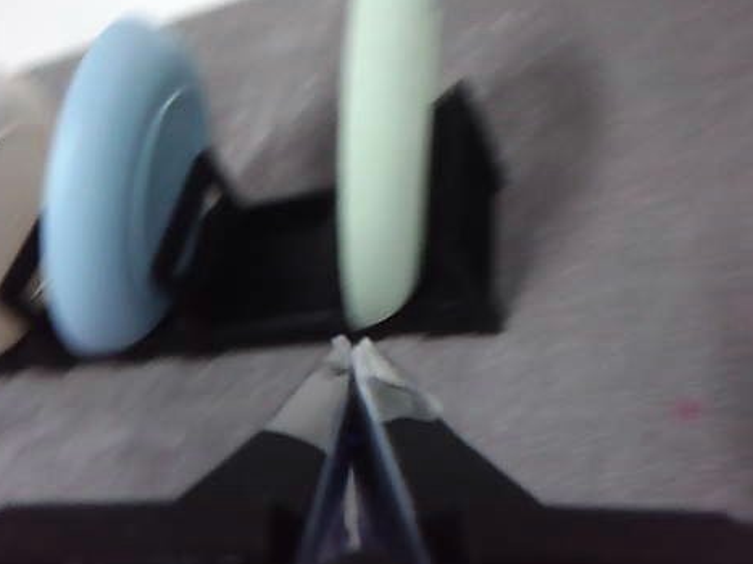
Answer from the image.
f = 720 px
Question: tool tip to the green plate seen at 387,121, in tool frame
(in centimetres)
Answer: 1.4 cm right, 0.9 cm up, 15.8 cm forward

